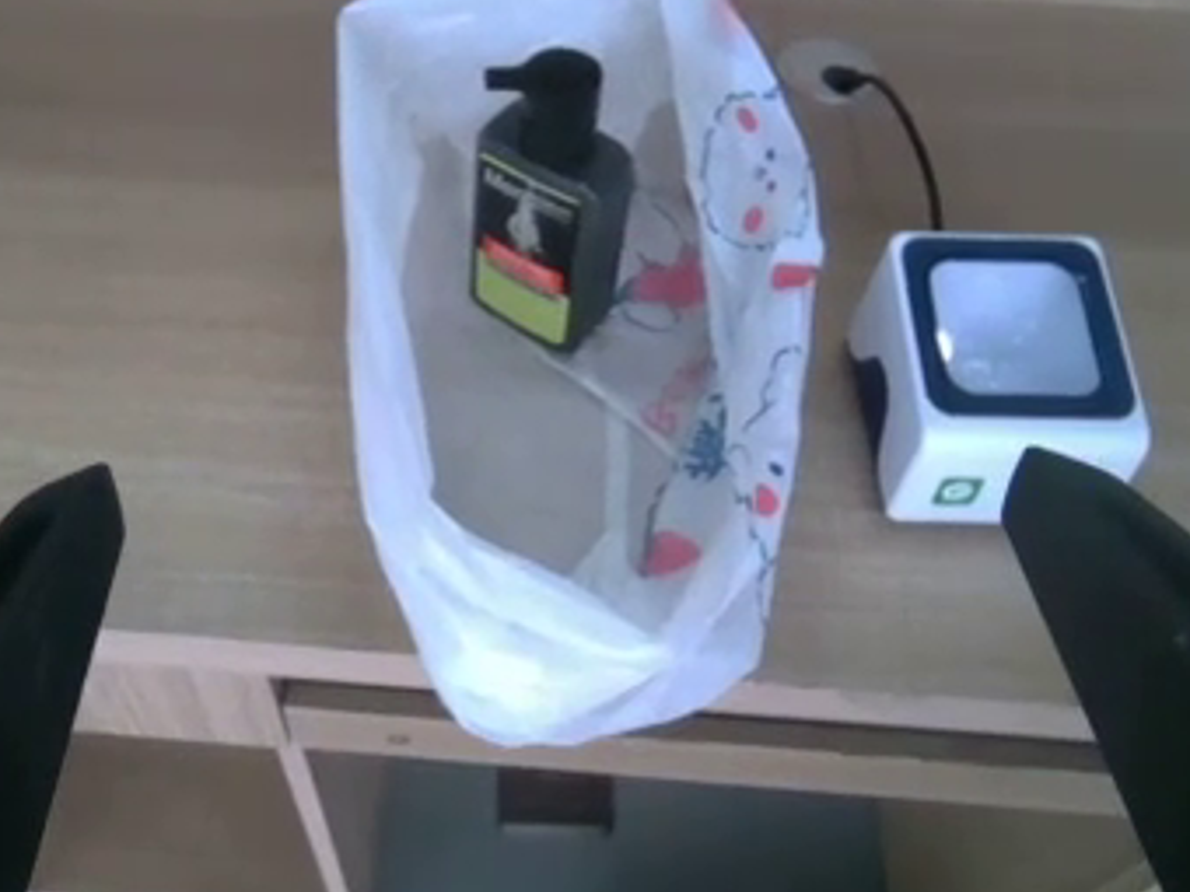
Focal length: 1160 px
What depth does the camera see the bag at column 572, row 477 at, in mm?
About 479 mm.

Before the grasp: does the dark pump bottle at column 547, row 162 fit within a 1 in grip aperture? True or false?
False.

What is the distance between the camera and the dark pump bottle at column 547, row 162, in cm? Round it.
About 44 cm.

